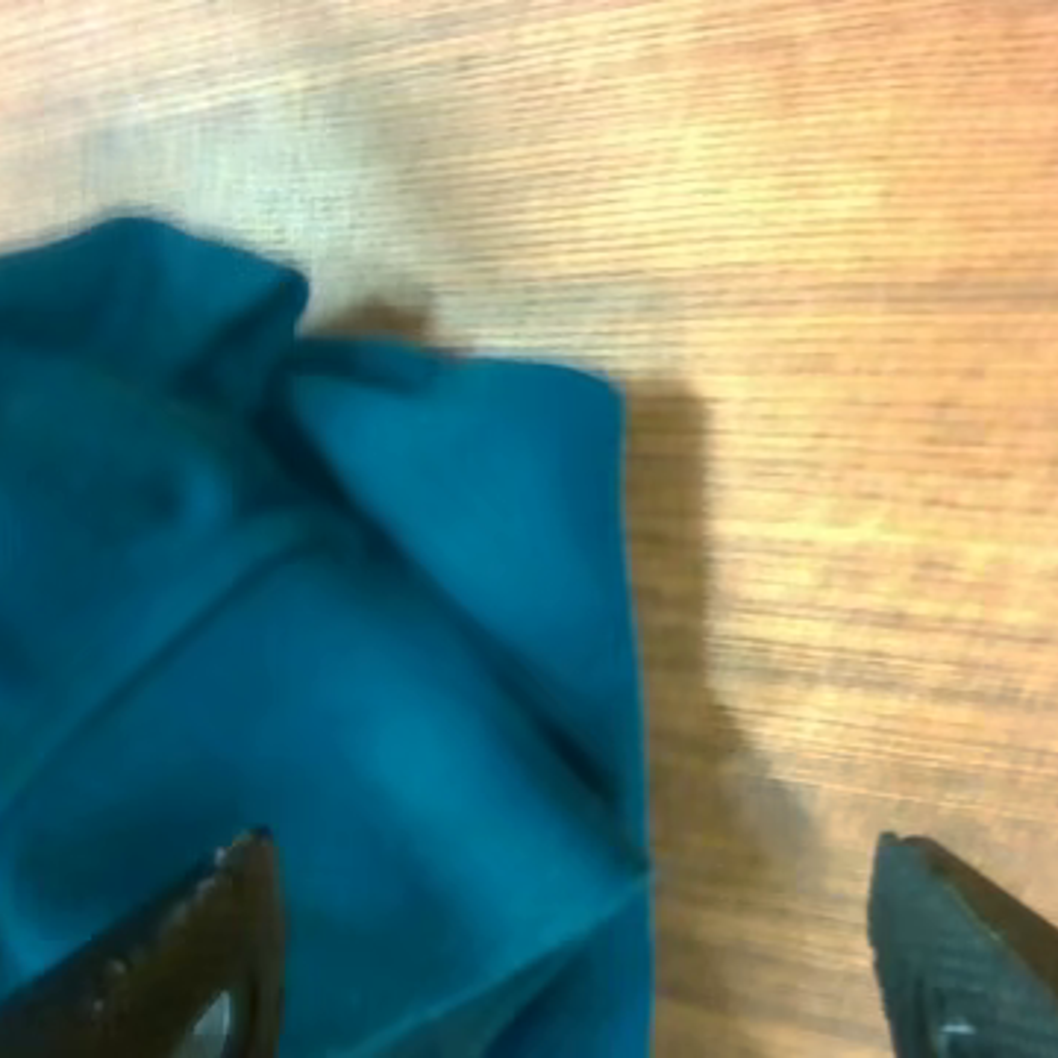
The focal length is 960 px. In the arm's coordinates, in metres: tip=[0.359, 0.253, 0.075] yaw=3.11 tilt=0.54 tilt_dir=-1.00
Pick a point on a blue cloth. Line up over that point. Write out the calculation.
Blue cloth: pixel (148, 574)
Where the gripper would land: (752, 719)
Gap right in the image: about -0.083 m
Gap up in the image: about 0.028 m
Image right, in the arm's axes = (cos(yaw), sin(yaw)) = (cos(3.11), sin(3.11)) = (-1.000, 0.032)
Image up, in the arm's axes = (-sin(yaw), cos(yaw)) = (-0.032, -1.000)
Move = gap right * image right + gap up * image up = -0.083 * (-1.000, 0.032) + 0.028 * (-0.032, -1.000) = (0.082, -0.031) m
Target = tip + move = (0.359, 0.253) + (0.082, -0.031) = (0.441, 0.222) m
Distance to move = sqrt(0.082^2 + (-0.031)^2) = 0.088 m
Already lined up (within 0.02 m)? 0.088 >= 0.02, so no
